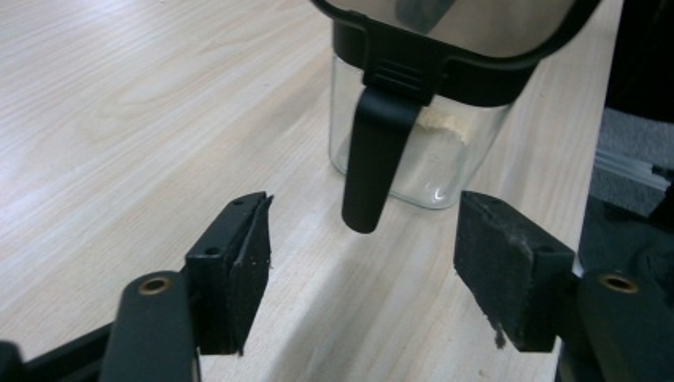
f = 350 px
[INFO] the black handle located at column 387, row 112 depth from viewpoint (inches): 4.1
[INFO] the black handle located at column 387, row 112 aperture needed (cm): 1.6
